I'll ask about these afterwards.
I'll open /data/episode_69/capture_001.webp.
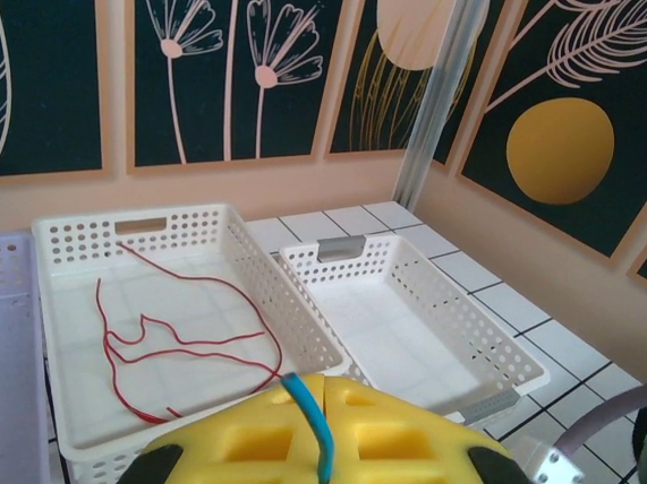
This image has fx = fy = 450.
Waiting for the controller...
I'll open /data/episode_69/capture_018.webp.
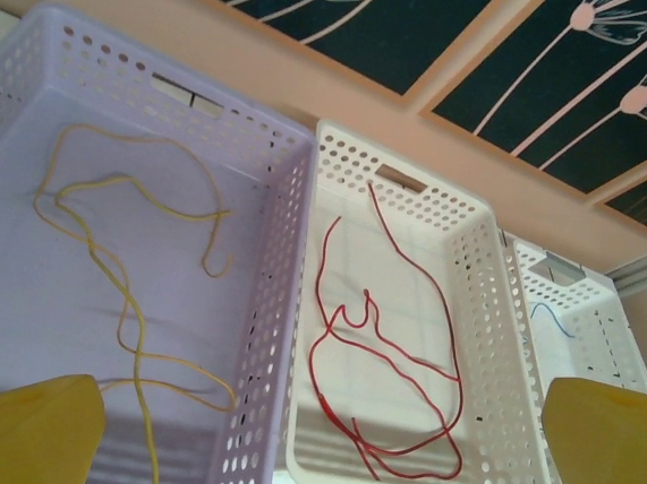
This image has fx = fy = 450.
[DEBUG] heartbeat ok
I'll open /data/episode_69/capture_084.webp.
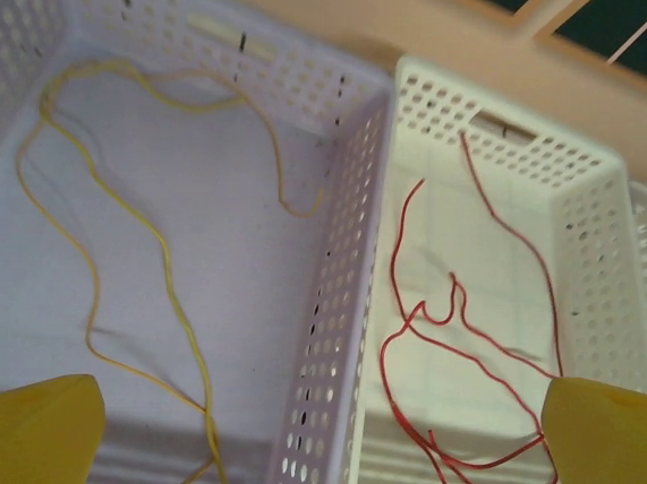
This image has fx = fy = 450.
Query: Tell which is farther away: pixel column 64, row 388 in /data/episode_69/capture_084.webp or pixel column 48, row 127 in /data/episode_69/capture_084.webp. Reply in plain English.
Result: Ranking pixel column 64, row 388 in /data/episode_69/capture_084.webp and pixel column 48, row 127 in /data/episode_69/capture_084.webp by depth, the farther comes out as pixel column 48, row 127 in /data/episode_69/capture_084.webp.
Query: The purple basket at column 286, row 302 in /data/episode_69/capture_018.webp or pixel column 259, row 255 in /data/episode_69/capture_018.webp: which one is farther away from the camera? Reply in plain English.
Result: Of the purple basket at column 286, row 302 in /data/episode_69/capture_018.webp and pixel column 259, row 255 in /data/episode_69/capture_018.webp, the more remote from the camera is pixel column 259, row 255 in /data/episode_69/capture_018.webp.
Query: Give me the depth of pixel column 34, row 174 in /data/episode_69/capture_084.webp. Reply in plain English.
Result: The estimated depth of pixel column 34, row 174 in /data/episode_69/capture_084.webp from the camera is 11.7 inches.
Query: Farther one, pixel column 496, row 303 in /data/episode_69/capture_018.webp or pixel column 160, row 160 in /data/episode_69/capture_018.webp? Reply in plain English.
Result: Between pixel column 160, row 160 in /data/episode_69/capture_018.webp and pixel column 496, row 303 in /data/episode_69/capture_018.webp, the one that lies farther from the camera is pixel column 496, row 303 in /data/episode_69/capture_018.webp.
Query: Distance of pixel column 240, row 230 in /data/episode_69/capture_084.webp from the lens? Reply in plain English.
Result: The distance from the camera to pixel column 240, row 230 in /data/episode_69/capture_084.webp is 13.4 inches.
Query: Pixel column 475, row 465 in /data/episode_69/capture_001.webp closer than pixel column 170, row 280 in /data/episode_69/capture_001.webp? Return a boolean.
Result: True
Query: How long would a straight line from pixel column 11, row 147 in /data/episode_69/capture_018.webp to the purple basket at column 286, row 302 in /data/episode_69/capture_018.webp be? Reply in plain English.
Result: As the crow flies, pixel column 11, row 147 in /data/episode_69/capture_018.webp to the purple basket at column 286, row 302 in /data/episode_69/capture_018.webp is 10.2 inches.
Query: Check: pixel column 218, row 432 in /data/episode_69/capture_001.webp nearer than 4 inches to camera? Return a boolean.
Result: True
